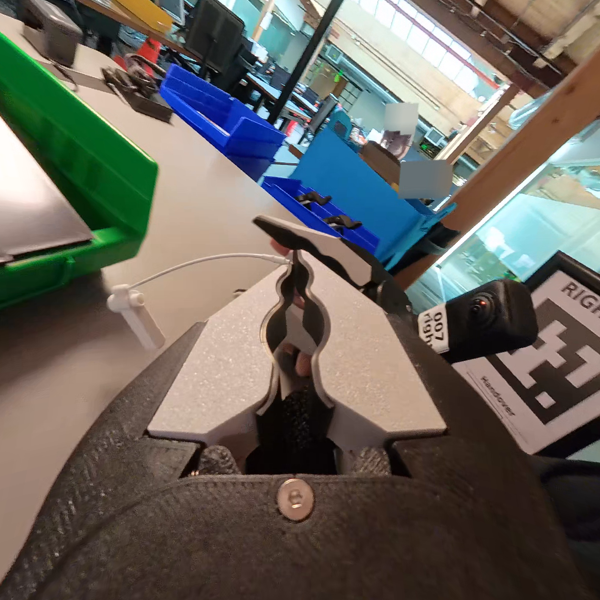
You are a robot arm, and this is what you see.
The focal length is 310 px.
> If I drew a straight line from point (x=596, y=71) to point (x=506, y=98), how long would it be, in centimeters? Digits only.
447.6
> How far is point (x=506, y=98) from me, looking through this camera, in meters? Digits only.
4.588
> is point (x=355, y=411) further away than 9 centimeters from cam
No.
